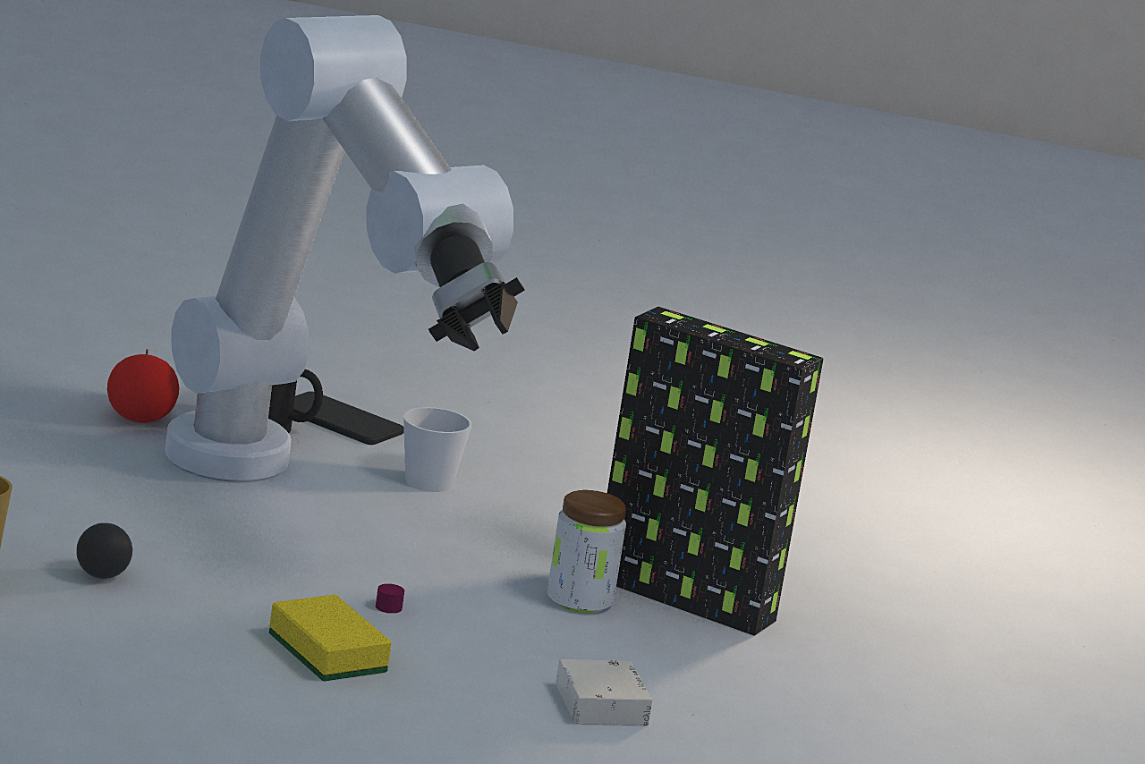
Operator: What's the as-the-crow-flies distance from the box located at column 710, row 466 to the phone located at column 348, row 420 in centimeters? Spell it out.
Robot: Fifty-nine centimetres
Operator: Compute the depth of the phone located at column 348, row 420 in camera coordinates. (in centimeters) Spell it out.
Robot: Three hundred sixty-eight centimetres
Operator: The cylinder located at column 390, row 598 is how far from the ball located at column 104, row 550 in centimeters? Spell it out.
Robot: Twenty-nine centimetres
